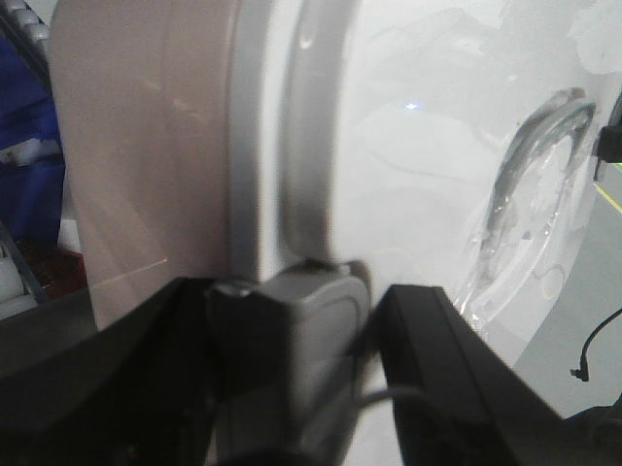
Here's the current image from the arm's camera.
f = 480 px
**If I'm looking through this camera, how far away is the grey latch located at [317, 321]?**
3.6 inches.

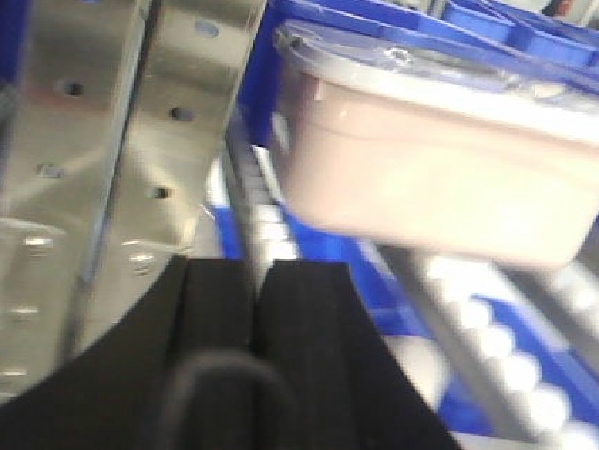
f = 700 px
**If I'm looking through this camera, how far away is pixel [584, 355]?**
24.0 inches.

